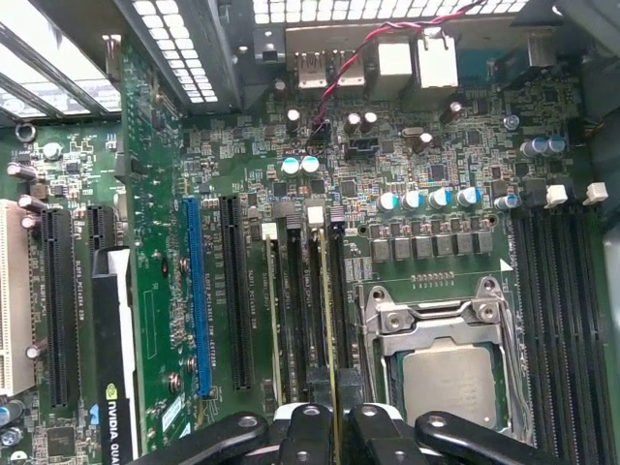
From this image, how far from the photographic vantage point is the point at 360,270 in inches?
7.40

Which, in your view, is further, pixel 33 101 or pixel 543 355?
pixel 543 355

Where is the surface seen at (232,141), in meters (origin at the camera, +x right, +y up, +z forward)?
(-0.038, 0.047, 0.189)

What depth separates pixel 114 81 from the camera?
122 mm

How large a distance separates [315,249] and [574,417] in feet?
0.50

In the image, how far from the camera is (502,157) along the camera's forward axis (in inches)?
7.69

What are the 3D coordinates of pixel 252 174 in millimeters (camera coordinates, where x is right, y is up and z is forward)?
(-27, 31, 188)

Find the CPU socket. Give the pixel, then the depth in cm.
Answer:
(448, 374), 18.0 cm

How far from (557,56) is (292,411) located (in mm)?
215

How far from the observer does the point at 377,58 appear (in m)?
0.17

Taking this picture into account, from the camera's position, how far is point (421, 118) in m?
0.20

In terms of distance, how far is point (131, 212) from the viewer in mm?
115

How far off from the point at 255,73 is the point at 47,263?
0.13 metres

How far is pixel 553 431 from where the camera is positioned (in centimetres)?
18.6

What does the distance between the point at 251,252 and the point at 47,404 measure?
118mm

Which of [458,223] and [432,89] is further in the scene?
[458,223]

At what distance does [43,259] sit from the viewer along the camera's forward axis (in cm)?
18.0

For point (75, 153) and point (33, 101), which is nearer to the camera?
point (33, 101)
